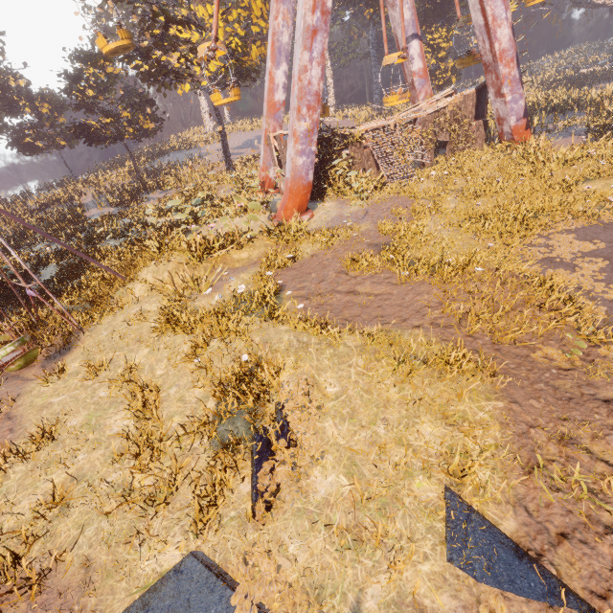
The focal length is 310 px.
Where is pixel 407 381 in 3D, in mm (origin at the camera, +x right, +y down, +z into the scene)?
(1840, 1369, 5582)

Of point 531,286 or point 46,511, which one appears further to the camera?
point 531,286

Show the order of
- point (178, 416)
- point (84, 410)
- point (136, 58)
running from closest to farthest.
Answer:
point (178, 416) → point (84, 410) → point (136, 58)

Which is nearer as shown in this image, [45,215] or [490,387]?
[490,387]

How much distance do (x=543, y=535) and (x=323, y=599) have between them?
2.79 metres

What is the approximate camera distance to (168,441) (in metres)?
5.96

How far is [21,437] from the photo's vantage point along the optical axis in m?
7.20

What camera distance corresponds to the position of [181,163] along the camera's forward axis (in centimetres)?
3931

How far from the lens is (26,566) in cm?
461

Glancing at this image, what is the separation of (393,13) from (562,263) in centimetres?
2186

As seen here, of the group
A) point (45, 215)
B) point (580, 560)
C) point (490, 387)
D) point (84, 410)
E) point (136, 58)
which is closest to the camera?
point (580, 560)

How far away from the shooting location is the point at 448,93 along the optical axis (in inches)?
859

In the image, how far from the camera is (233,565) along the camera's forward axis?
422 centimetres

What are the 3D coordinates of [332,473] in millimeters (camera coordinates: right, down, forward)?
(409, 2597, 4762)

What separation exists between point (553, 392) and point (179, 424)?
6863 mm

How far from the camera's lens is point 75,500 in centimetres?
558

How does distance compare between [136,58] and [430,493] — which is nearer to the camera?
[430,493]

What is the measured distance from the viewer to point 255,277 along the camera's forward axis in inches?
426

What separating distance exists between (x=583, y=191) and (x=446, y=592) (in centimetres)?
1487

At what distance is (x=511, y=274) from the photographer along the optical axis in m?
8.37

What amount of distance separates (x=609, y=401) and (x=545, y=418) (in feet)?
3.73

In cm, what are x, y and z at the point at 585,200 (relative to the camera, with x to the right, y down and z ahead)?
(1075, -407, 1180)

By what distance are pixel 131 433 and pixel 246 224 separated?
371 inches
